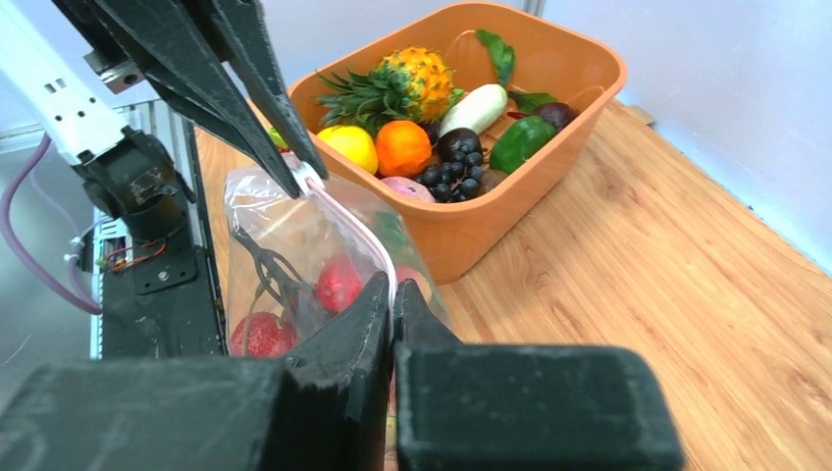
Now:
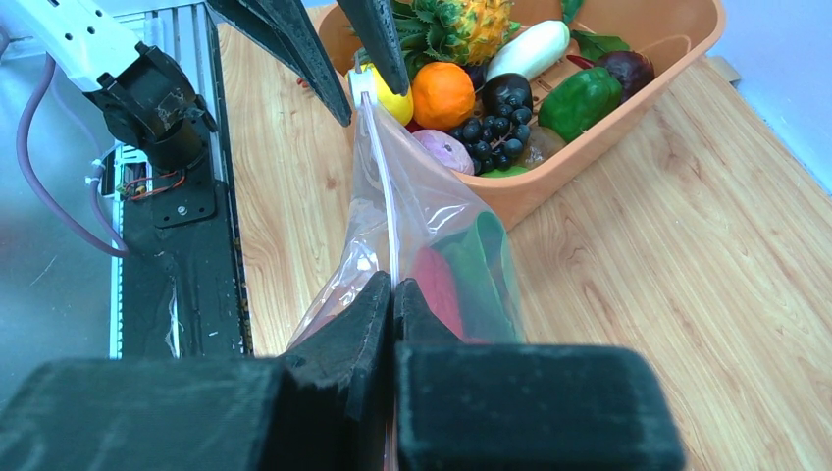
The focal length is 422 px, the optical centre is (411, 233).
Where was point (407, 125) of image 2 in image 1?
[374, 174]
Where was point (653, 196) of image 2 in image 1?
[600, 222]
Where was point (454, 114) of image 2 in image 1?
[414, 163]
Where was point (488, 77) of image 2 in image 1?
[441, 133]
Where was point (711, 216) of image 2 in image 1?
[653, 234]
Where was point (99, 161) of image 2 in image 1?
[78, 239]
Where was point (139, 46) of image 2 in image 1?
[126, 129]
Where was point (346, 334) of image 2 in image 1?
on the gripper
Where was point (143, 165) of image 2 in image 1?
[123, 239]
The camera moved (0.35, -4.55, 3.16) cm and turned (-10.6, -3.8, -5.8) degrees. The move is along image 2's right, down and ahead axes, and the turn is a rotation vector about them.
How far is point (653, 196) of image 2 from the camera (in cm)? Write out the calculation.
Same point in image 1: (600, 222)
Lens distortion: small
With the camera's turn undone = (600, 222) rotated by (10.6, 3.8, 5.8) degrees = (643, 163)
Shift in y = 163 - 196 = -33 px
Pixels from centre = 163 - 233 = -70 px
Depth = (focal length * move down - pixels from centre * move ahead) / shift = (422 * (-4.55) - (-70) * 3.16) / (-33) = (-1920.1 - (-221.2)) / (-33) = -1698.9 / (-33) = 51.5 cm
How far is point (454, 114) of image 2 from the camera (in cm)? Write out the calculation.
Same point in image 1: (414, 163)
Lens distortion: small
With the camera's turn undone = (414, 163) rotated by (10.6, 3.8, 5.8) degrees = (454, 81)
Shift in y = 81 - 114 = -33 px
Pixels from centre = 81 - 233 = -152 px
Depth = (focal length * move down - pixels from centre * move ahead) / shift = (422 * (-4.55) - (-152) * 3.16) / (-33) = (-1920.1 - (-480.32)) / (-33) = -1439.78 / (-33) = 43.6 cm
